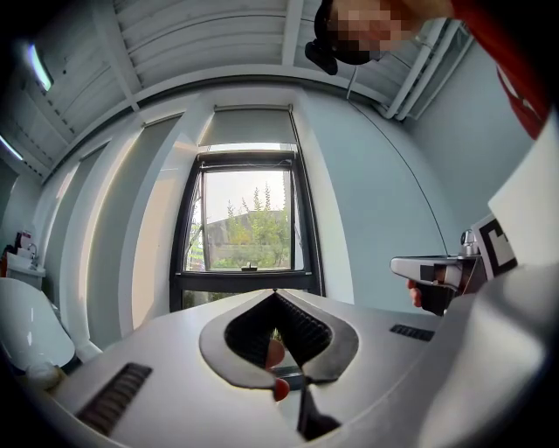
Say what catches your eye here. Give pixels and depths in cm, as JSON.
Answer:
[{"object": "screen", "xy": [248, 128], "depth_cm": 91.0}]

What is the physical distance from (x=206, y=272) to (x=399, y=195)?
1.077m

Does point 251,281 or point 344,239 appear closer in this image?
point 344,239

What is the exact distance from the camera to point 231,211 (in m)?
0.949

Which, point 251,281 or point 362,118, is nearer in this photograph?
point 251,281

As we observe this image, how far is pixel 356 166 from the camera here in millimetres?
565

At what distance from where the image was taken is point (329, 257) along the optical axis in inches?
21.21

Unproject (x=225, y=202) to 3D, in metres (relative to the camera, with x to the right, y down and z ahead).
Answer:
(-0.388, -0.165, 0.942)

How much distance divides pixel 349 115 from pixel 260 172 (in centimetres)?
88.5

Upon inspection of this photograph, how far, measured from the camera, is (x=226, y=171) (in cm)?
92.3

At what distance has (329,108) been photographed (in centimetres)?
79.7

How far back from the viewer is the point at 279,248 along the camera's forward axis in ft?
3.276

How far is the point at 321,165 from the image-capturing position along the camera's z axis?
0.582 metres

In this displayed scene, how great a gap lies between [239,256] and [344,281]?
30.03 inches

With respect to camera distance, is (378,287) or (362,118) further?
(362,118)

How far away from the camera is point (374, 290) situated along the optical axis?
370mm

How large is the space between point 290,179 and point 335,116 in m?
0.586

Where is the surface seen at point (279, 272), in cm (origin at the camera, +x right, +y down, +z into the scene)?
(1.1, 23.6, 62.7)
